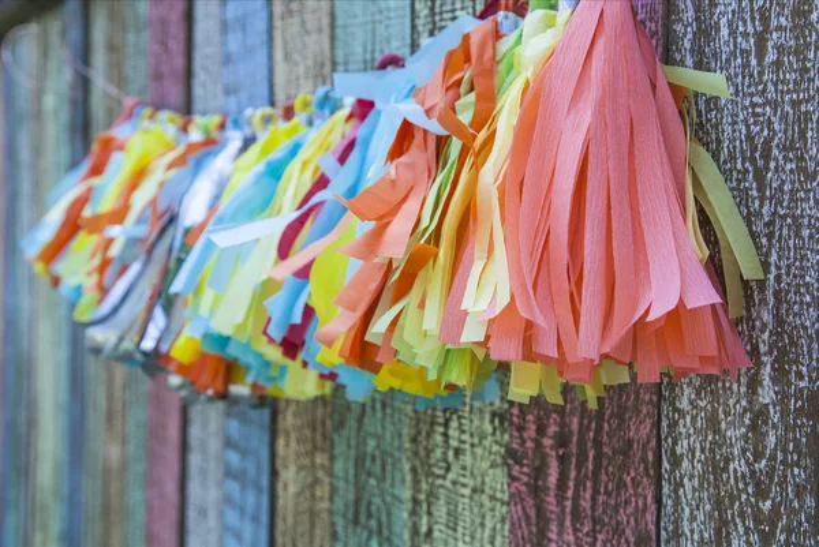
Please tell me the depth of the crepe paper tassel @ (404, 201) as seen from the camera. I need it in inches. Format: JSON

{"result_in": 30.4}

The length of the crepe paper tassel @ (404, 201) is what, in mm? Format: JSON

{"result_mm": 230}

